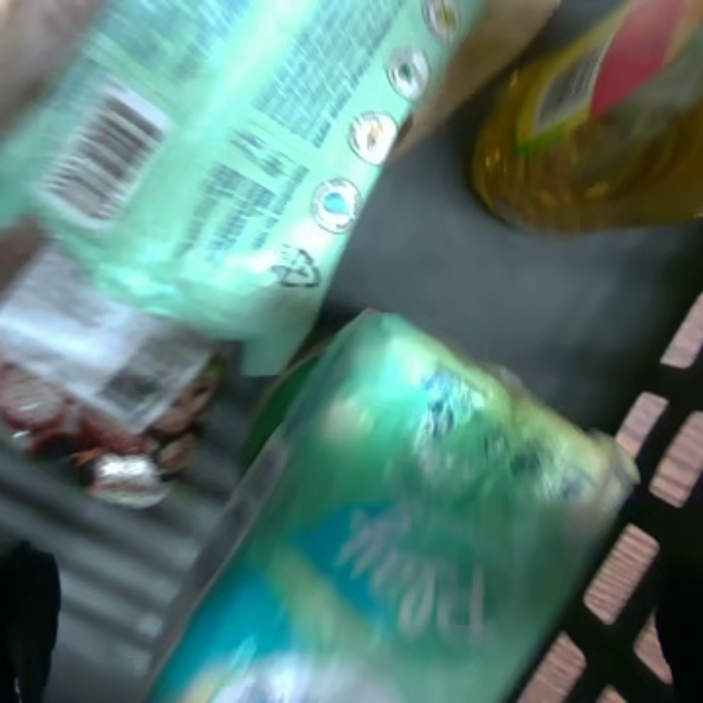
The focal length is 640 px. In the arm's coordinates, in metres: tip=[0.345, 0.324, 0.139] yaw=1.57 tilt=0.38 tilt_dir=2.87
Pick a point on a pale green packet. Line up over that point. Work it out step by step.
Pale green packet: at (190, 163)
Spot straight below the gripper: (344, 577)
Offset right in the picture: about -0.030 m
Offset up in the picture: about 0.071 m
Picture right, in the arm's axes = (cos(yaw), sin(yaw)) = (cos(1.57), sin(1.57)) = (0.001, 1.000)
Picture up, in the arm's axes = (-sin(yaw), cos(yaw)) = (-1.000, 0.001)
Move = offset right * picture right + offset up * picture up = -0.030 * (0.001, 1.000) + 0.071 * (-1.000, 0.001) = (-0.071, -0.030) m
Target = tip + move = (0.345, 0.324) + (-0.071, -0.030) = (0.274, 0.294) m
Distance to move = sqrt((-0.071)^2 + (-0.030)^2) = 0.077 m
Lined up before moving (within 0.02 m)? 0.077 >= 0.02, so no
